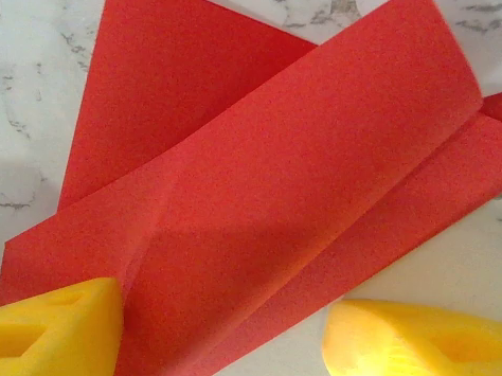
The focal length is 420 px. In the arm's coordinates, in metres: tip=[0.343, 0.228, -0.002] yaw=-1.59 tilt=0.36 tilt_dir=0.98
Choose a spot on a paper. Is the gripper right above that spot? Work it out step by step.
Paper: at (254, 168)
Spot straight below the gripper: (237, 302)
Offset right in the image ≈ 0.006 m
Offset up in the image ≈ 0.035 m
Image right, in the arm's axes = (cos(yaw), sin(yaw)) = (cos(-1.59), sin(-1.59)) = (-0.019, -1.000)
Image up, in the arm's axes = (-sin(yaw), cos(yaw)) = (1.000, -0.019)
Move = offset right * image right + offset up * image up = 0.006 * (-0.019, -1.000) + 0.035 * (1.000, -0.019) = (0.035, -0.007) m
Goal = tip + move = (0.343, 0.228) + (0.035, -0.007) = (0.378, 0.221) m
Distance to move = sqrt(0.035^2 + (-0.007)^2) = 0.036 m
Lined up (within 0.02 m)? 0.036 >= 0.02, so no
